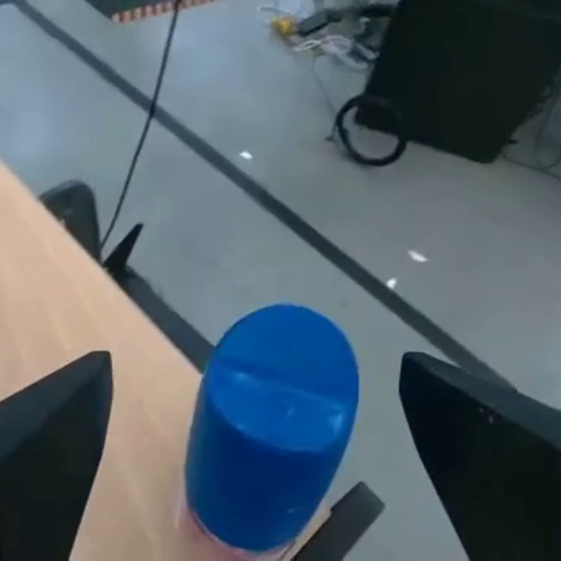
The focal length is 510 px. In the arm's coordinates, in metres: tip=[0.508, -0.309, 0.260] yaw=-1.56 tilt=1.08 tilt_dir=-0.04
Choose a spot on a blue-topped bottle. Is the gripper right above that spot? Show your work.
Blue-topped bottle: pixel (273, 409)
Where the gripper would land: (254, 402)
Error right in the image ≈ 0.004 m
Error up in the image ≈ -0.002 m
Image right, in the arm's axes = (cos(yaw), sin(yaw)) = (cos(-1.56), sin(-1.56)) = (0.011, -1.000)
Image up, in the arm's axes = (-sin(yaw), cos(yaw)) = (1.000, 0.011)
Move = error right * image right + error up * image up = 0.004 * (0.011, -1.000) + (-0.002) * (1.000, 0.011) = (-0.002, -0.004) m
Target = tip + move = (0.508, -0.309) + (-0.002, -0.004) = (0.506, -0.313) m
Distance to move = sqrt((-0.002)^2 + (-0.004)^2) = 0.004 m
Lined up (within 0.02 m)? 0.004 < 0.02, so yes
